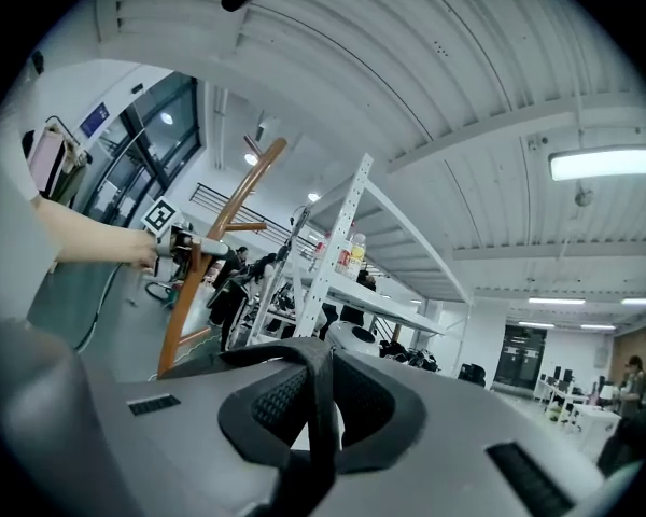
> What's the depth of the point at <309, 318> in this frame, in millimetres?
465 millimetres
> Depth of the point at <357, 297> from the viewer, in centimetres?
55.9 centimetres
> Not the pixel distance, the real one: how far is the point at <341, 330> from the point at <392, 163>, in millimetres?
1640 millimetres
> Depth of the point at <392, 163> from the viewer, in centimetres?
146.2 centimetres
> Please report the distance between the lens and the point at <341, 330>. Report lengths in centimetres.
108.6 centimetres
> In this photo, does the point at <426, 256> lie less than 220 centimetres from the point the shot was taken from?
yes
